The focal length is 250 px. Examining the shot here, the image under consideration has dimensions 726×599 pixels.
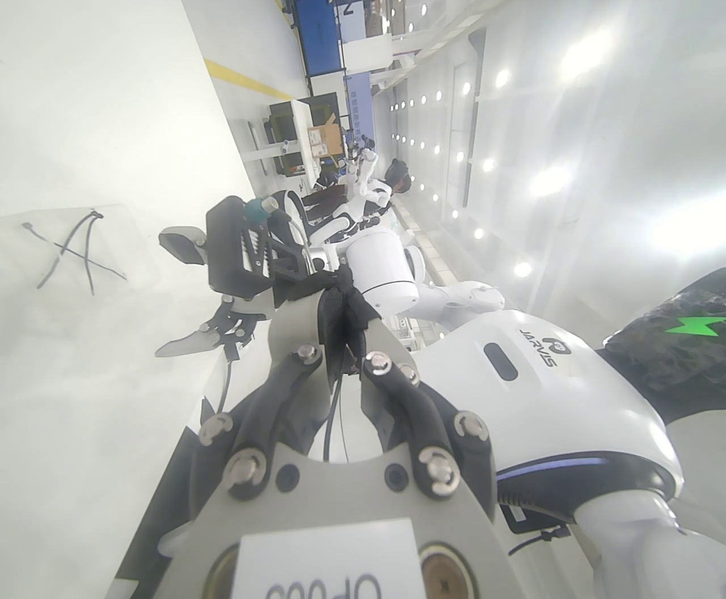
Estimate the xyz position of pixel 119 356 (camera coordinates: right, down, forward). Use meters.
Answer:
(-0.264, 0.068, 0.291)

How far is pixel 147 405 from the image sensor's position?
0.316 m

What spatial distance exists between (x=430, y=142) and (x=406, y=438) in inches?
294.00

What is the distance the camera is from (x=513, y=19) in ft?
13.124

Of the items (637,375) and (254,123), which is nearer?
(637,375)

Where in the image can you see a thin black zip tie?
(332,408)

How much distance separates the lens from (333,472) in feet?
0.201

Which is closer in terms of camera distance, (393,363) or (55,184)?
(393,363)

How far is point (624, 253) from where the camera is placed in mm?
3219

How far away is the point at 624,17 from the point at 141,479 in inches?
213.30

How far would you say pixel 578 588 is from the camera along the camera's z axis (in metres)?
2.679

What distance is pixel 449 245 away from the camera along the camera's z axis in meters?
6.027

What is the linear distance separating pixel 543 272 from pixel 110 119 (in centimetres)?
527.6

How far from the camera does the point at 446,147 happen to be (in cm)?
582.9

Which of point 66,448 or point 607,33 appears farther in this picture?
point 607,33

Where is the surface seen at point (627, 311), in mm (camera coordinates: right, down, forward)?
(3647, 186, 3311)

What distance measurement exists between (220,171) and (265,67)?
3.444 metres

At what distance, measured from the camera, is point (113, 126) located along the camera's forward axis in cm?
33.1
